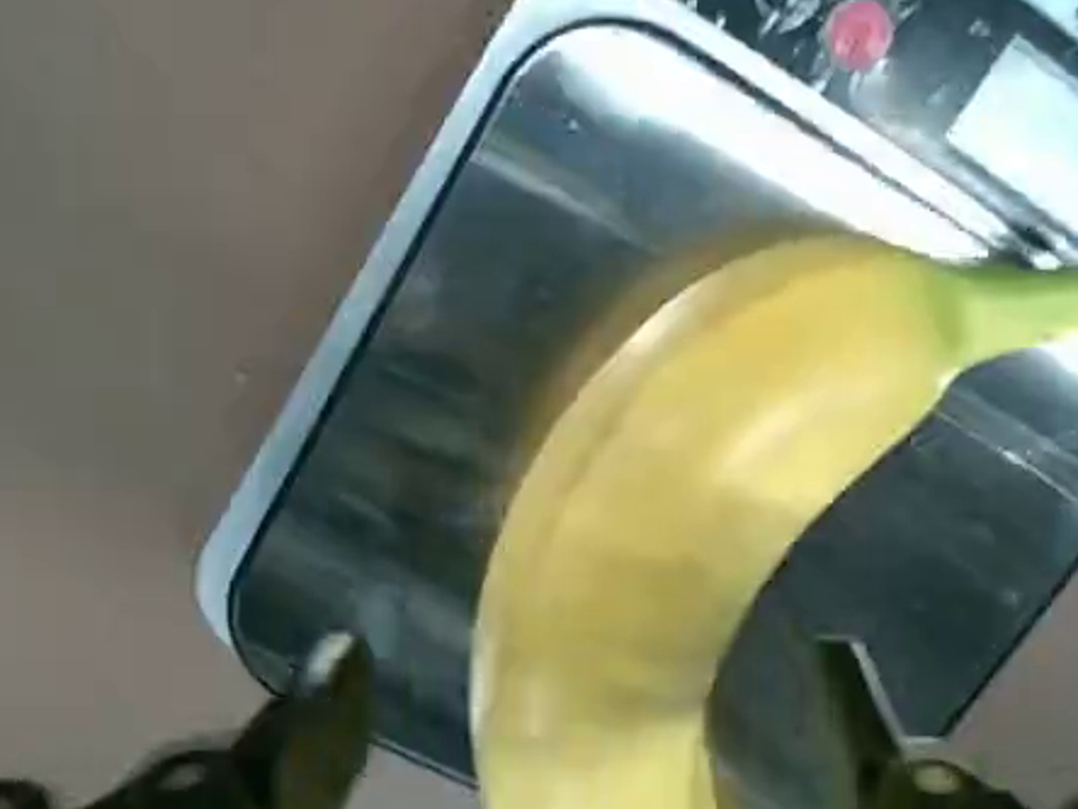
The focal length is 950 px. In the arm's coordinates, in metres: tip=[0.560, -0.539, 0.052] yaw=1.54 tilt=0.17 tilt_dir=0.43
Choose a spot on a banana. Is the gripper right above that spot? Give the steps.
Banana: at (664, 567)
Going straight down, the gripper lands at: (592, 666)
Gap right in the image ≈ 0.011 m
Gap up in the image ≈ 0.019 m
Image right, in the arm's axes = (cos(yaw), sin(yaw)) = (cos(1.54), sin(1.54)) = (0.031, 1.000)
Image up, in the arm's axes = (-sin(yaw), cos(yaw)) = (-1.000, 0.031)
Move = gap right · image right + gap up · image up = 0.011 · (0.031, 1.000) + 0.019 · (-1.000, 0.031) = (-0.019, 0.012) m
Goal = tip + move = (0.560, -0.539) + (-0.019, 0.012) = (0.541, -0.527) m
Length of the move = √((-0.019)² + 0.012²) = 0.022 m
Lined up (within 0.02 m)? 0.022 ≥ 0.02, so no
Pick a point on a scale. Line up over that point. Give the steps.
Scale: at (469, 372)
Going straight down, the gripper lands at: (592, 666)
Gap right in the image ≈ -0.021 m
Gap up in the image ≈ 0.041 m
Image right, in the arm's axes = (cos(yaw), sin(yaw)) = (cos(1.54), sin(1.54)) = (0.031, 1.000)
Image up, in the arm's axes = (-sin(yaw), cos(yaw)) = (-1.000, 0.031)
Move = gap right · image right + gap up · image up = -0.021 · (0.031, 1.000) + 0.041 · (-1.000, 0.031) = (-0.042, -0.020) m
Goal = tip + move = (0.560, -0.539) + (-0.042, -0.020) = (0.518, -0.559) m
Length of the move = √((-0.042)² + (-0.020)²) = 0.047 m
Already lined up (within 0.02 m)? 0.047 ≥ 0.02, so no
